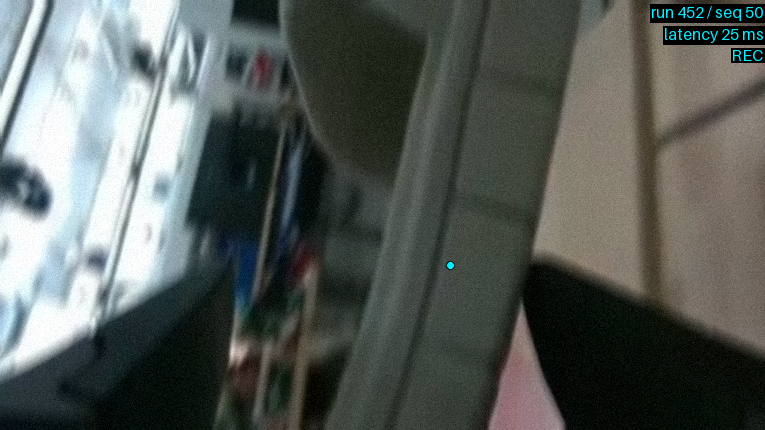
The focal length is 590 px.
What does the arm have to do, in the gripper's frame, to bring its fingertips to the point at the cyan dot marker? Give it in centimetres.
Right by 0.9cm, up by 1.1cm, back by 1.5cm

